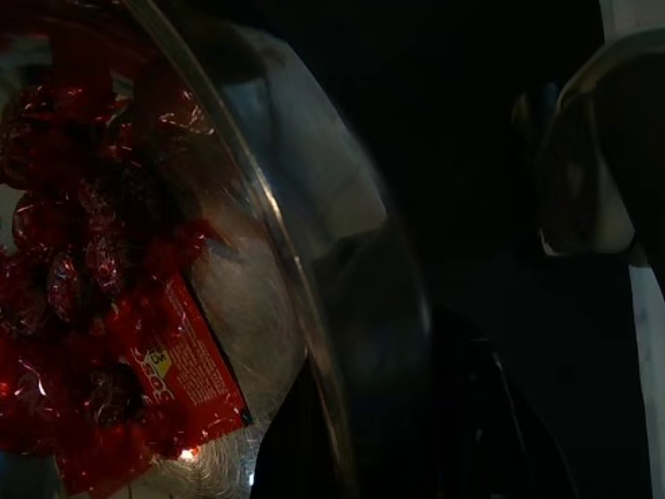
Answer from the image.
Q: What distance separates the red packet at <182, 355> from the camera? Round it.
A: 0.15 m
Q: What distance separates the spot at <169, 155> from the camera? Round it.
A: 0.14 m
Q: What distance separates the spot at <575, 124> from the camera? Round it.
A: 0.24 m
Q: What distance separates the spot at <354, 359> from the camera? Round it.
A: 0.07 m
